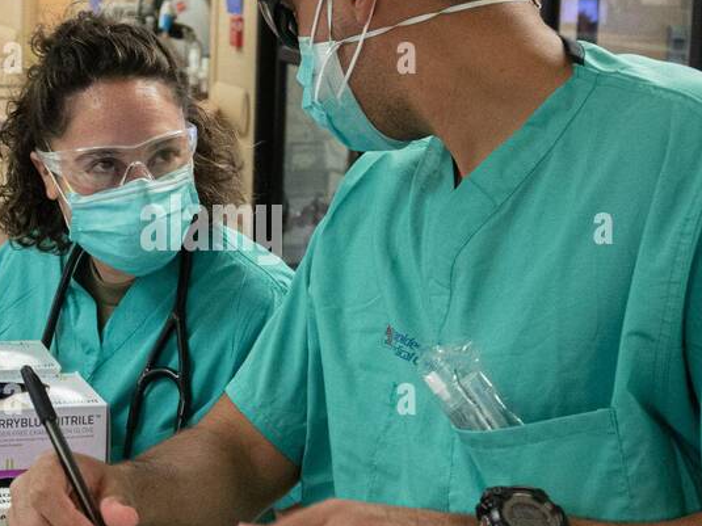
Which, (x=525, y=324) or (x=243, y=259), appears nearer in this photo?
(x=525, y=324)

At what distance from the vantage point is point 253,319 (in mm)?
2392

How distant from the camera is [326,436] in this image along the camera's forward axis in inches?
67.9

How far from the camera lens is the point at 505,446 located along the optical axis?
1.39 m

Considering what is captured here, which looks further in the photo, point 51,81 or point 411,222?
point 51,81

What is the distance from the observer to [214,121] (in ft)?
9.02

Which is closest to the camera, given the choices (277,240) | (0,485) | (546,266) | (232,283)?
(546,266)

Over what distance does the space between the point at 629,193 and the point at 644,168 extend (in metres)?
0.02

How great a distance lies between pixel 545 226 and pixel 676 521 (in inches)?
12.3

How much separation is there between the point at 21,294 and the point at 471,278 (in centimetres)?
133

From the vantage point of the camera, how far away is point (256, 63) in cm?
870

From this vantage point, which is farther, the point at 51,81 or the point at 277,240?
the point at 277,240

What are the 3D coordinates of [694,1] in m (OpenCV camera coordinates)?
(1.12, -0.85, 5.42)

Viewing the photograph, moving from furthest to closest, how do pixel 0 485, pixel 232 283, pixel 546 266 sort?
pixel 232 283 → pixel 0 485 → pixel 546 266

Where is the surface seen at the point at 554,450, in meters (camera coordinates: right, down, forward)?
(0.17, 0.16, 1.38)

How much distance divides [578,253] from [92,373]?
3.94 ft

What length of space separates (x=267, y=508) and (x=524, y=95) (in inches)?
22.3

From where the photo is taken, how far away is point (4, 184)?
274cm

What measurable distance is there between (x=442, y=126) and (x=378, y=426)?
296mm

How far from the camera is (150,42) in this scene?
256cm

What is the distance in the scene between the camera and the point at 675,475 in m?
1.37

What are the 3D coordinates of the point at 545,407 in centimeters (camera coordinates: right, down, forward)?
(16, 12, 140)

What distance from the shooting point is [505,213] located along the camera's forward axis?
147cm
